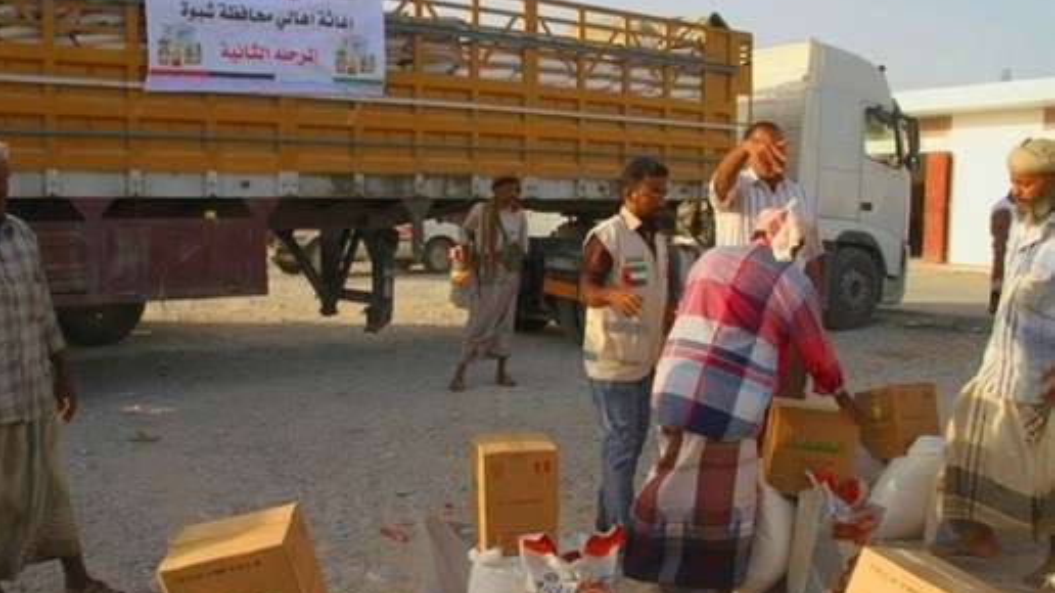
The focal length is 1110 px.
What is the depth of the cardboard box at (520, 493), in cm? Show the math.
Opposite edges: (512, 434), (512, 552)
True span ~ 37.9 cm
Apparent span = 552 - 434 = 118 px
Depth = focal length * true span / apparent span = 1110 * 37.9 / 118 = 356.5 cm
